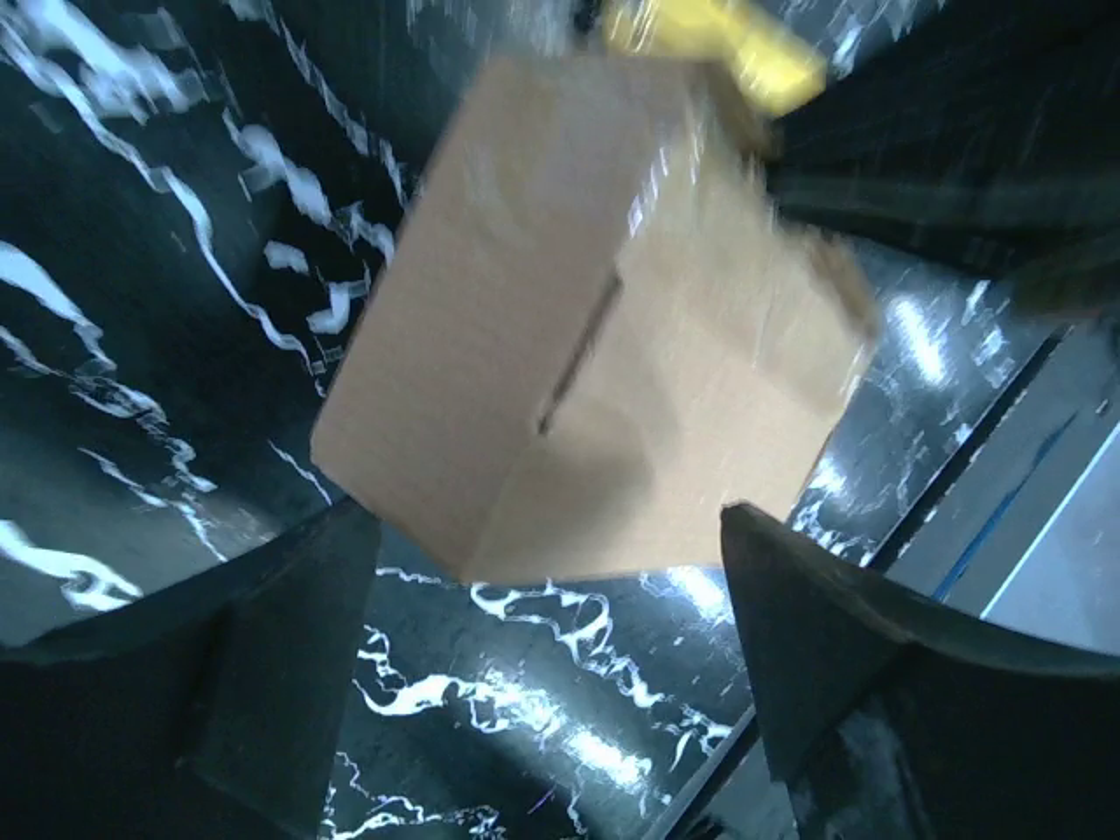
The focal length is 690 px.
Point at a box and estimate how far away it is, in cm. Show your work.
Pixel: (601, 354)
Endpoints: (497, 581), (734, 83)
Size in pixels = sqrt((734 - 497)**2 + (581 - 83)**2) = 552 px
Real size ~ 9.8 cm
Depth = focal length * real size / size in pixels = 690 * 9.8 / 552 = 12.3 cm
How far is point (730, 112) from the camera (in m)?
0.121
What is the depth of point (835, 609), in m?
0.088
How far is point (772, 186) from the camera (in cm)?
14.1
